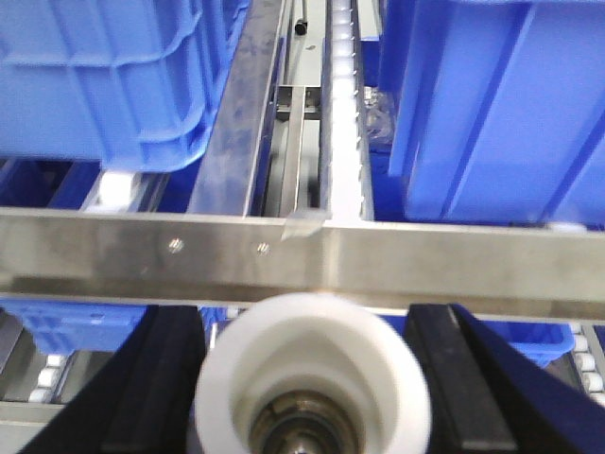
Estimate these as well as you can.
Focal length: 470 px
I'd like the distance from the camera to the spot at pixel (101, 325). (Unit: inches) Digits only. 28.8
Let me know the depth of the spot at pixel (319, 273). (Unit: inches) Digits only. 12.7
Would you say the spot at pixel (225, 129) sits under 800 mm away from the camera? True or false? true
